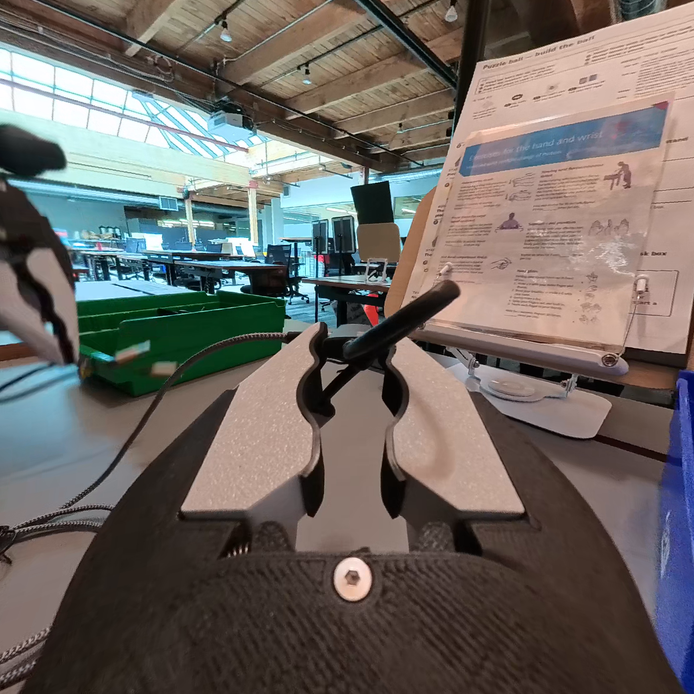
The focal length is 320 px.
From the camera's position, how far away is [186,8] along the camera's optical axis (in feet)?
12.309

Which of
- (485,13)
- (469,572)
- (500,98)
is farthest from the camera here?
(485,13)

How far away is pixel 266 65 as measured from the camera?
431.7 centimetres

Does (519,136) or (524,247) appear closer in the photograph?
(524,247)

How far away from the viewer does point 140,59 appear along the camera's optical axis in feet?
14.261

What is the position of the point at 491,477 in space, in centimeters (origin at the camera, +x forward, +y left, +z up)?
(6.8, -3.1, -2.8)

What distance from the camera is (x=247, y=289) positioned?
160.41 inches

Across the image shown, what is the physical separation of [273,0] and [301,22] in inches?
14.50

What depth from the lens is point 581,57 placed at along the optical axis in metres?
0.427

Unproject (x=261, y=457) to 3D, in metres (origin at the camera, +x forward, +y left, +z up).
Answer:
(0.073, 0.019, -0.025)

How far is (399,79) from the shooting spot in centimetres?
444.5

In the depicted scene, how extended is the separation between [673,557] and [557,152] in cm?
42.3

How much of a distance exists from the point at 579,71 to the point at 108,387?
2.461 ft

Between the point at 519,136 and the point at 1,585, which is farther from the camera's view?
the point at 519,136

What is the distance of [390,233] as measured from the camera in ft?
6.556

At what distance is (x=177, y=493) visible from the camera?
65 millimetres

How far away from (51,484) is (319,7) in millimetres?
5017

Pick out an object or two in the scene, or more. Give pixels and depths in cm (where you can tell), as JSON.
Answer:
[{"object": "grey braided cable", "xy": [142, 419]}, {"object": "small dark hub", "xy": [336, 348], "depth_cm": 12.2}, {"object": "green bin", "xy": [184, 323], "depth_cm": 44.7}]
